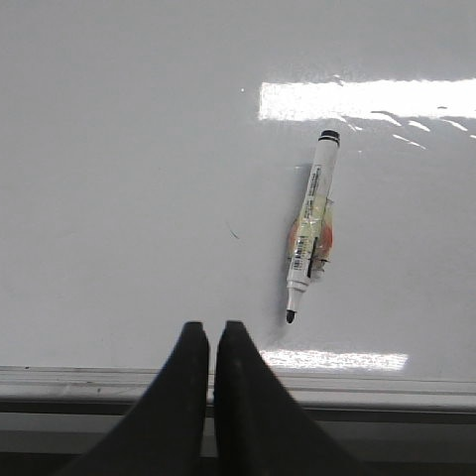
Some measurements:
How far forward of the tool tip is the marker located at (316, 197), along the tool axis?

Approx. 21.8 cm

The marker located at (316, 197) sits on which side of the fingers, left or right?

Right

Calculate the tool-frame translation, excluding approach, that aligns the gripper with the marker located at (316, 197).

Right 7.3 cm, then down 3.2 cm

